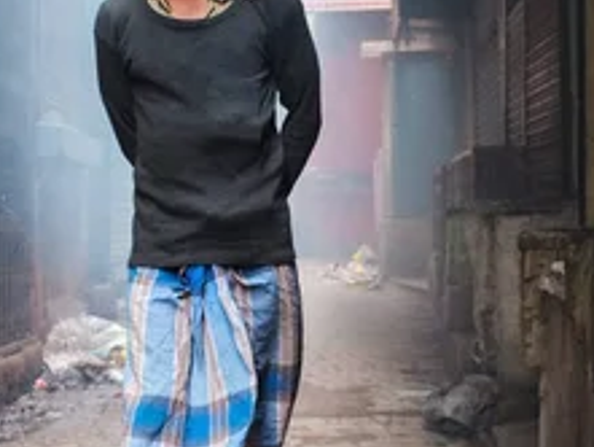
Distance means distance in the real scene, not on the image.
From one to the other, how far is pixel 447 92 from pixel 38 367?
1018cm

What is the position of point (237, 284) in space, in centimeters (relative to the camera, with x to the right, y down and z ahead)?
(-18, 19, 363)

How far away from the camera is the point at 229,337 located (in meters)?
3.59

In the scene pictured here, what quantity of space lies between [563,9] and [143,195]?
453 cm

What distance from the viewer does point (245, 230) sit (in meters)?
3.62

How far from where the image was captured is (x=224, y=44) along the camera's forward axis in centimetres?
364

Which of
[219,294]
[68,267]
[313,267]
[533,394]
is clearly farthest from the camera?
[313,267]

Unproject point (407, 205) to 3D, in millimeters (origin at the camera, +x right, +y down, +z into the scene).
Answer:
(2034, -309, 21581)

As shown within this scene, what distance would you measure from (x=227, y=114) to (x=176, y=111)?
0.16 metres

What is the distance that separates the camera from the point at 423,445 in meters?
7.12

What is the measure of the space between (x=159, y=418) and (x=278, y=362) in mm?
450

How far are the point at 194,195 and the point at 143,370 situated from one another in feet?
1.83

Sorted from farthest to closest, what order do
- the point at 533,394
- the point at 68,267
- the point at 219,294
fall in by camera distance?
1. the point at 68,267
2. the point at 533,394
3. the point at 219,294

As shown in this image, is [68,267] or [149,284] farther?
[68,267]

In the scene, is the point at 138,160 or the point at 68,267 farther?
the point at 68,267

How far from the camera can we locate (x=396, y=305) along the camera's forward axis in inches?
687

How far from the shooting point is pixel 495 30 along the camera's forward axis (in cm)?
1144

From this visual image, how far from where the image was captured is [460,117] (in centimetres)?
1603

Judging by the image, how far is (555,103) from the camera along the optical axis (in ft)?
25.7

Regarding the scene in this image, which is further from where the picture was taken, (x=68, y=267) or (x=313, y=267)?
(x=313, y=267)

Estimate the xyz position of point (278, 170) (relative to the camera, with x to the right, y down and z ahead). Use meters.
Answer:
(-0.06, -0.16, 3.71)

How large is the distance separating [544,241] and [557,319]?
537mm

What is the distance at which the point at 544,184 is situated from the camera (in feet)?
27.1
